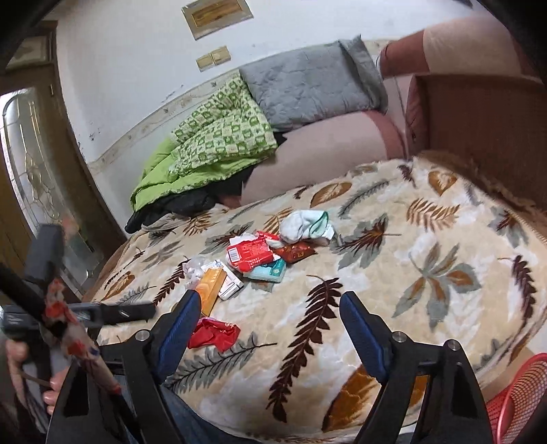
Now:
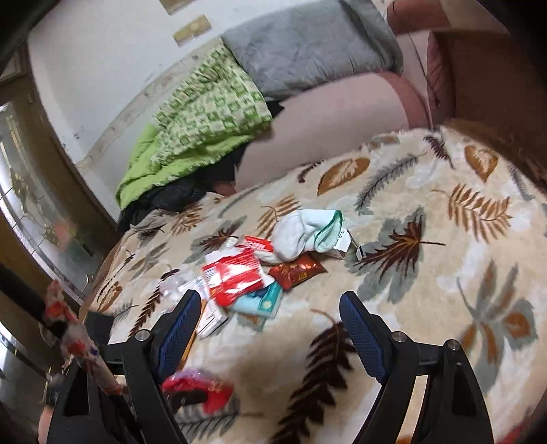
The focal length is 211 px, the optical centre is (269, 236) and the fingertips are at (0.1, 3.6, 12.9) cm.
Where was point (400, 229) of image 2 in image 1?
[369, 227]
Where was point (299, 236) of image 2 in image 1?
[299, 226]
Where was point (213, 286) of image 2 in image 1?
[235, 260]
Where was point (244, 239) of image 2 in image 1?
[257, 232]
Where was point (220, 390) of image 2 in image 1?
[240, 329]
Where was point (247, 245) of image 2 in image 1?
[260, 234]
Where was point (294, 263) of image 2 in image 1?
[295, 245]
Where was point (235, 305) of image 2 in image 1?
[252, 273]
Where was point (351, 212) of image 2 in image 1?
[334, 217]
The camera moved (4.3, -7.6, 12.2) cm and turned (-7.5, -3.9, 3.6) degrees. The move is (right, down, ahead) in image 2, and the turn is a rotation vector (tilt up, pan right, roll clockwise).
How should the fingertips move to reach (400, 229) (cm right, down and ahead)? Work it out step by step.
In image 1: (369, 227)
Lens distortion: significant, but it mostly cancels in the depth
Corrected for the turn = (369, 227) rotated by (7.5, 3.9, -3.6) degrees = (387, 191)
Disparity in y = 191 - 229 = -38 px
Pixels from centre = 191 - 236 = -45 px
Depth = (focal length · move down - pixels from centre · move ahead) / disparity = (211 · (-7.6) - (-45) · 12.2) / (-38) = (-1603.6 - (-549)) / (-38) = -1054.6 / (-38) = 27.8 cm
Right of the camera ≈ 20.1 cm
Down from the camera ≈ -1.1 cm
From the fingertips = (right, down, depth) - fingertips = (20.1, -1.1, 27.8) - (0.1, 3.6, 12.9) = (20.0, -4.7, 14.9) cm
Between the fingers? no
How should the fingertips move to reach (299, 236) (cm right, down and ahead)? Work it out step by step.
In image 1: (299, 226)
Lens distortion: small
Corrected for the turn = (299, 226) rotated by (7.5, 3.9, -3.6) degrees = (313, 195)
Disparity in y = 195 - 236 = -41 px
Pixels from centre = 195 - 236 = -41 px
Depth = (focal length · move down - pixels from centre · move ahead) / disparity = (211 · (-7.6) - (-41) · 12.2) / (-41) = (-1603.6 - (-500.2)) / (-41) = -1103.4 / (-41) = 26.9 cm
Right of the camera = (x - centre x) · depth / focal length = (299 - 269) · 26.9 / 211 = 3.8 cm
Down from the camera = (y - centre y) · depth / focal length = (236 - 236) · 26.9 / 211 = 0.0 cm
From the fingertips = (right, down, depth) - fingertips = (3.8, 0.0, 26.9) - (0.1, 3.6, 12.9) = (3.7, -3.6, 14.0) cm
Between the fingers? no
